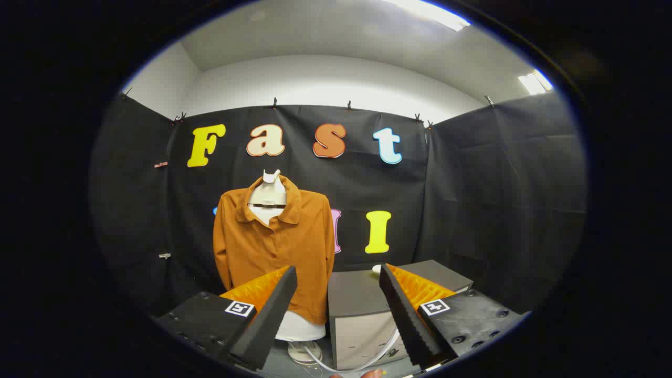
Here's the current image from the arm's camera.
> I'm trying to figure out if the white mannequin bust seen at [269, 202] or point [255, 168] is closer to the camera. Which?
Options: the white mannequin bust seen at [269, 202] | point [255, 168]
the white mannequin bust seen at [269, 202]
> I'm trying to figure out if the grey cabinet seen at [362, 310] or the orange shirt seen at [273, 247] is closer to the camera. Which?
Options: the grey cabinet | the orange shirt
the grey cabinet
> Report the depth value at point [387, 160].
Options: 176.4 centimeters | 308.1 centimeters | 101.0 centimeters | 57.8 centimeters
101.0 centimeters
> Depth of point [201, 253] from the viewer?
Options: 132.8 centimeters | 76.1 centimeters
76.1 centimeters
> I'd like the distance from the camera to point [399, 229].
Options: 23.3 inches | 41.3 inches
41.3 inches
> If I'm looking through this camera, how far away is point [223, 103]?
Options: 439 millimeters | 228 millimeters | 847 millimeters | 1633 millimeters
847 millimeters
